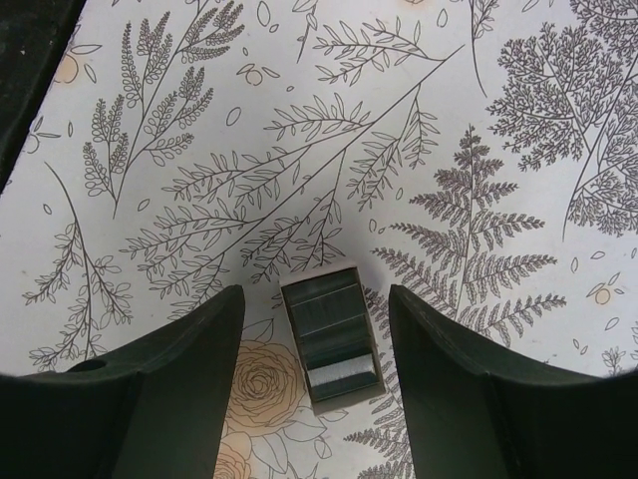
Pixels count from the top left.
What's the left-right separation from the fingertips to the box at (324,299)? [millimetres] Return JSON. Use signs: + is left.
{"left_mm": -3}

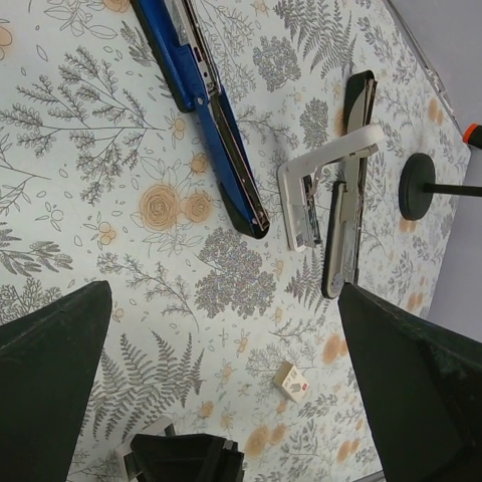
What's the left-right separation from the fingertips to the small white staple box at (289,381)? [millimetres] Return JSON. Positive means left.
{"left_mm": -75}

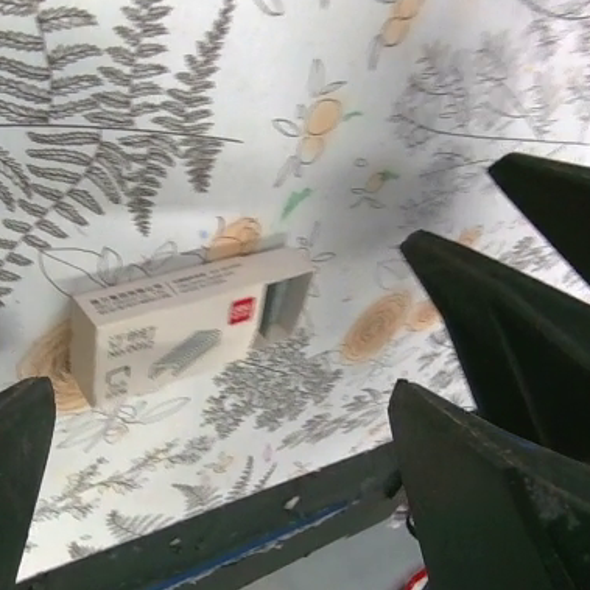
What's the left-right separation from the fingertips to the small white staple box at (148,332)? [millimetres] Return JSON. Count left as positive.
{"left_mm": 20}

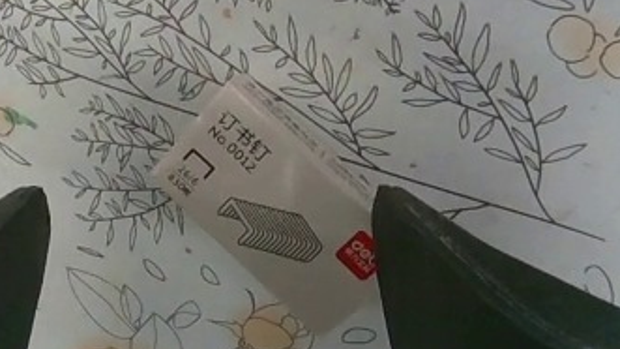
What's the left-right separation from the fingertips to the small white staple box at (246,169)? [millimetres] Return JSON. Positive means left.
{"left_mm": -8}

